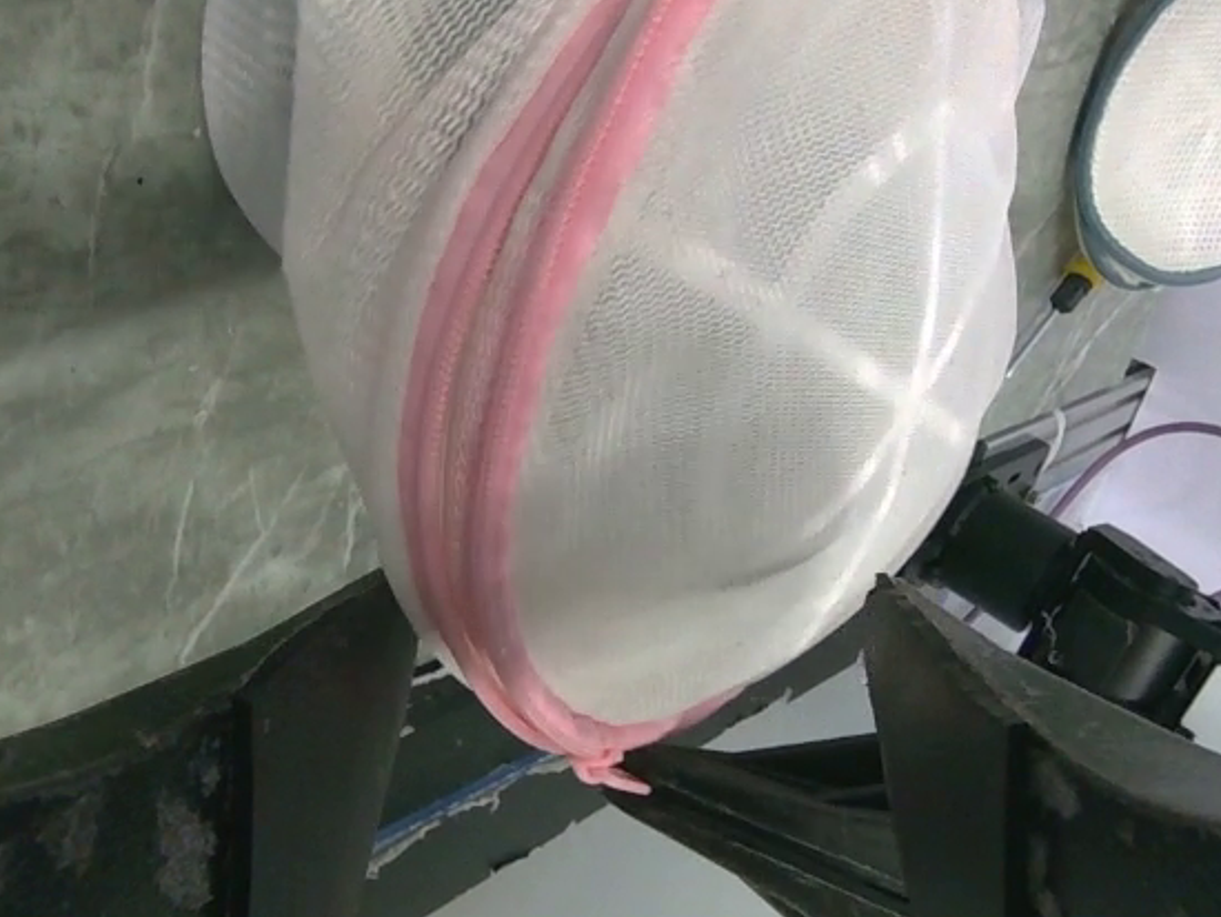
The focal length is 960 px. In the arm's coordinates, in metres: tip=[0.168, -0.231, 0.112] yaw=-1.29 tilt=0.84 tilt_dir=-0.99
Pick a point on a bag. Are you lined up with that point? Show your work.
Bag: pixel (649, 247)
Going straight down, the gripper lands at: (637, 589)
Error right in the image: about 0.002 m
Error up in the image: about 0.055 m
Image right, in the arm's axes = (cos(yaw), sin(yaw)) = (cos(-1.29), sin(-1.29)) = (0.277, -0.961)
Image up, in the arm's axes = (-sin(yaw), cos(yaw)) = (0.961, 0.277)
Move = error right * image right + error up * image up = 0.002 * (0.277, -0.961) + 0.055 * (0.961, 0.277) = (0.053, 0.013) m
Goal = tip + move = (0.168, -0.231) + (0.053, 0.013) = (0.221, -0.218) m
Distance to move = sqrt(0.053^2 + 0.013^2) = 0.055 m
Lined up (within 0.02 m)? 0.055 >= 0.02, so no
